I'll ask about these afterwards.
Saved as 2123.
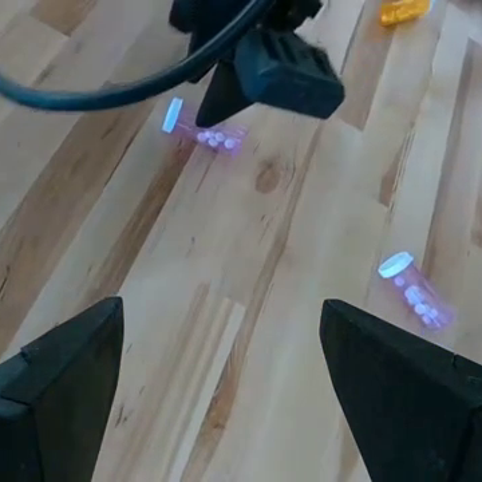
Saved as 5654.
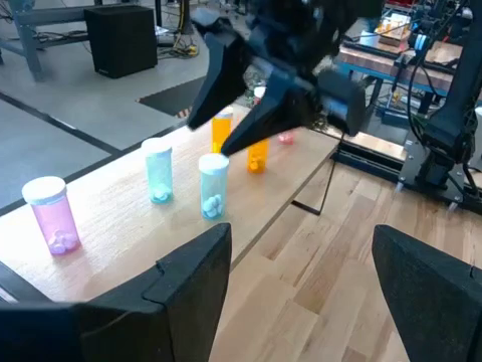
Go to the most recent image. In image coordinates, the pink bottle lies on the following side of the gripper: left.
